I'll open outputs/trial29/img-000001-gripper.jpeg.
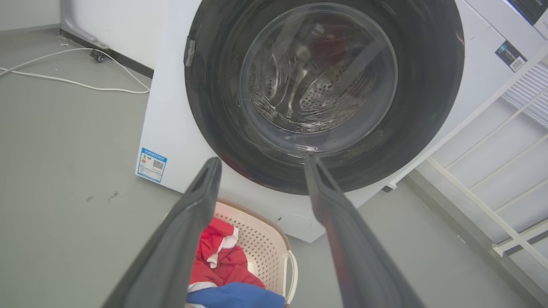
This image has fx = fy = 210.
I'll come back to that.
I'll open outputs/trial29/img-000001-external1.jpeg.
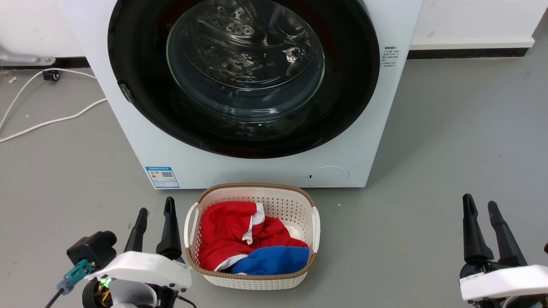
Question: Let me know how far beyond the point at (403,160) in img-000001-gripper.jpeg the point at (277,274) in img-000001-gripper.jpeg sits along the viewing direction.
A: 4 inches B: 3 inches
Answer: B

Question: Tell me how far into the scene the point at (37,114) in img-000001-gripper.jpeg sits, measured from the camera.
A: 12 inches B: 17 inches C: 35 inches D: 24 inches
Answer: D

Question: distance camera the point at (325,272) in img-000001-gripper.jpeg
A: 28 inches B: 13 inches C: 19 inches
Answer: A

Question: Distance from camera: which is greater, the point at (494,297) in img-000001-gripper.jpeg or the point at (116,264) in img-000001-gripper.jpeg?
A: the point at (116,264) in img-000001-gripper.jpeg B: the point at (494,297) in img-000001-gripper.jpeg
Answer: B

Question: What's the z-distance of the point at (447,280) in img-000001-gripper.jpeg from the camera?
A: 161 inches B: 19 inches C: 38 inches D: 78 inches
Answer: C

